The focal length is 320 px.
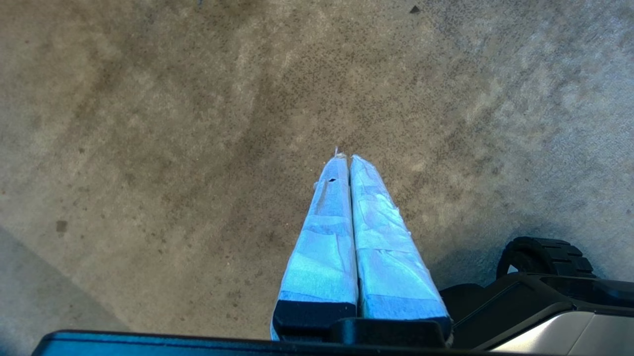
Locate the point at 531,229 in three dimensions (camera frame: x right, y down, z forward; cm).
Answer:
(35.7, 7.8, 52.9)

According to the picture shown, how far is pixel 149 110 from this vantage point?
49.7cm

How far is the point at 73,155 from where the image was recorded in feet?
1.679

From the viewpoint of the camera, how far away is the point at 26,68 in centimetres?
48.8

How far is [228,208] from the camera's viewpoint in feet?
1.721

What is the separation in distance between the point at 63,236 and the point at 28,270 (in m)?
0.092

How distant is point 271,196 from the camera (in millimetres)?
520

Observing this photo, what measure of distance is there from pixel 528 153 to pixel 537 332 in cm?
31.6

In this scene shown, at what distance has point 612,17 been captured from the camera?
1.536ft

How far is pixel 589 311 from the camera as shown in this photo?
0.932ft

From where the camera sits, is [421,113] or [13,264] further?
[13,264]

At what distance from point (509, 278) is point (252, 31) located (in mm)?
473

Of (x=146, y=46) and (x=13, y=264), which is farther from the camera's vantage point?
(x=13, y=264)

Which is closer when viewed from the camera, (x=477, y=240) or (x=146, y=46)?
(x=146, y=46)

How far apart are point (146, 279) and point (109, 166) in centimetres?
20.1

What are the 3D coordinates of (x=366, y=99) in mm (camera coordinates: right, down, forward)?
(76, -129, 493)

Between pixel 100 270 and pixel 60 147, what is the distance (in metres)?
0.215

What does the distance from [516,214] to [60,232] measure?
763mm

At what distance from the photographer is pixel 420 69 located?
48.4 cm

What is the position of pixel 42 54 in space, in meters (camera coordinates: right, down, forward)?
(-0.419, -0.197, 0.484)

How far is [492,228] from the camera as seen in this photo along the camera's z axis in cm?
52.9
